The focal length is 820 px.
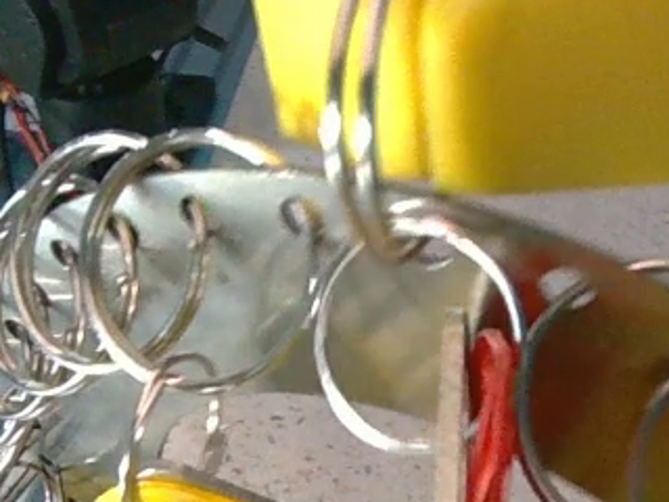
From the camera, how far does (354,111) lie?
0.06 metres

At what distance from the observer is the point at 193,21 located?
1.361 feet

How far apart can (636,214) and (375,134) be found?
0.43 metres

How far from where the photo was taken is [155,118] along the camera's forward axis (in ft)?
1.45

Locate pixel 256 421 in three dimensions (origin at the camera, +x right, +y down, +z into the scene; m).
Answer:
(-0.032, 0.073, 0.355)

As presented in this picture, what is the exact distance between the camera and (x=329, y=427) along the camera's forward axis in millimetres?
350

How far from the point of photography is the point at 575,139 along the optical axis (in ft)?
0.20

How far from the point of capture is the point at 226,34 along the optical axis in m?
0.61

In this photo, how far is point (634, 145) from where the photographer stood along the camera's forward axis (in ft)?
0.21

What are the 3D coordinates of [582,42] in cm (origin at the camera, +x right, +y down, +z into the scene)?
(1.8, -1.5, 5.8)

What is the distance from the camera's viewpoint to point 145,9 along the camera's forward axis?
393mm
